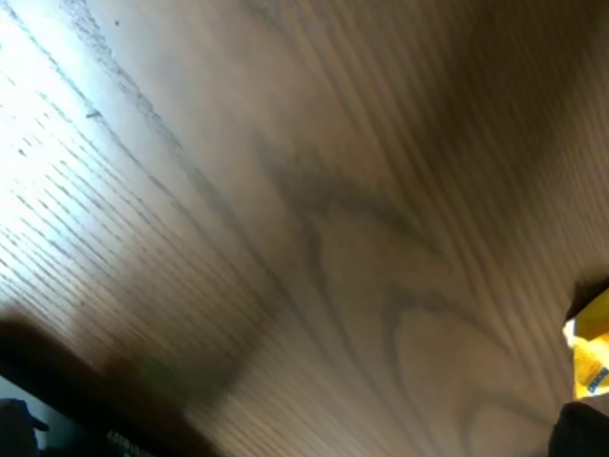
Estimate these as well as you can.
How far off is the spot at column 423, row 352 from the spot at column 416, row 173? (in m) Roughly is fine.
0.13 m.
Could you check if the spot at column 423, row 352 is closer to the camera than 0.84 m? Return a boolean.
True
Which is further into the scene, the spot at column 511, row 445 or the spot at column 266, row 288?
The spot at column 511, row 445.
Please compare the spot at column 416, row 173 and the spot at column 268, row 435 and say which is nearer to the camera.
The spot at column 416, row 173.
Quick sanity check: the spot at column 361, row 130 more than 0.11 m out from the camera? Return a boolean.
True
